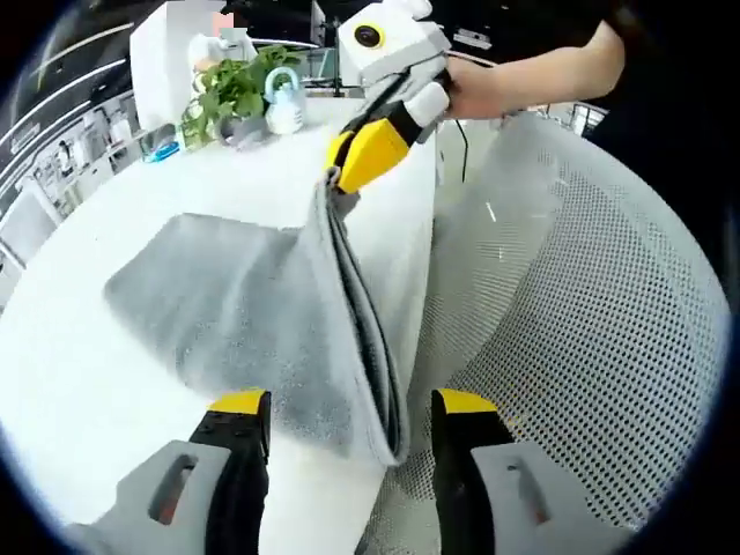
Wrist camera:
Input: If you stretched a string from the spot at pixel <266, 380> straight to the spot at pixel <302, 471>, how long would it be?
Output: Roughly 6.9 centimeters in a straight line.
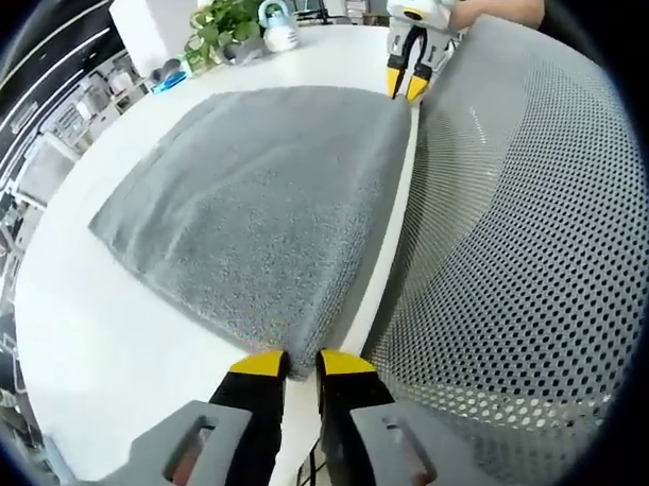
Input: If you stretched a string from the spot at pixel <178, 124> straight to the spot at pixel <329, 317>, how long would it be?
Output: Roughly 40.3 centimeters in a straight line.
